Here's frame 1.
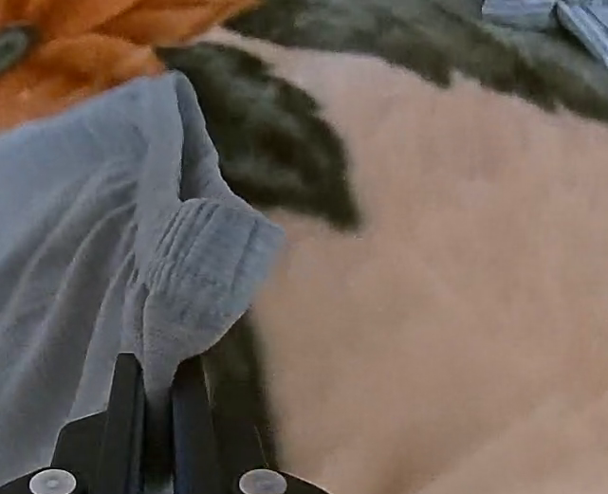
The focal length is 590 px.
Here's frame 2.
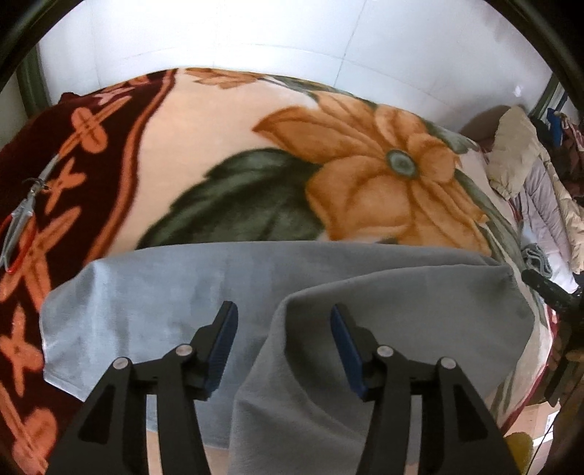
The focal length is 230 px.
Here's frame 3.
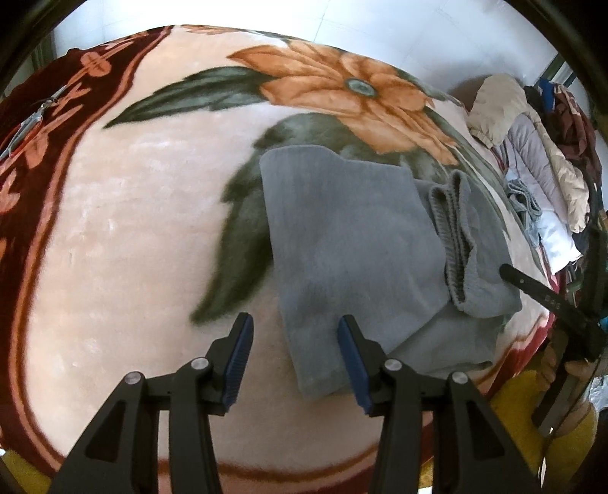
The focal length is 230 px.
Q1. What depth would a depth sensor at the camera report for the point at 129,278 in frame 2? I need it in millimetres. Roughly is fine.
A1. Approx. 155 mm

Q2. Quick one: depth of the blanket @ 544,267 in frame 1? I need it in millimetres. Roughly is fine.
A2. Approx. 254 mm

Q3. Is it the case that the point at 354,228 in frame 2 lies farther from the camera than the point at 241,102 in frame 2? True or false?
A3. False

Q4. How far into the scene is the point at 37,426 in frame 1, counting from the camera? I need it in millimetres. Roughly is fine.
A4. Approx. 217 mm

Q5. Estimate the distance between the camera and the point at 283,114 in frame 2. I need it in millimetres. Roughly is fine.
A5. Approx. 320 mm

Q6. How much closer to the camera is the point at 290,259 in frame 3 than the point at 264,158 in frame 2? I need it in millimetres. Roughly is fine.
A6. 141 mm

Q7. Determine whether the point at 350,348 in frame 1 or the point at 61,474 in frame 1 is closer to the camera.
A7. The point at 61,474 in frame 1

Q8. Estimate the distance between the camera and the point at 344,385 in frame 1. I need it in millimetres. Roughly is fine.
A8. Approx. 232 mm

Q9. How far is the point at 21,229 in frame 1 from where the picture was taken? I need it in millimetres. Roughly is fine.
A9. Approx. 286 mm

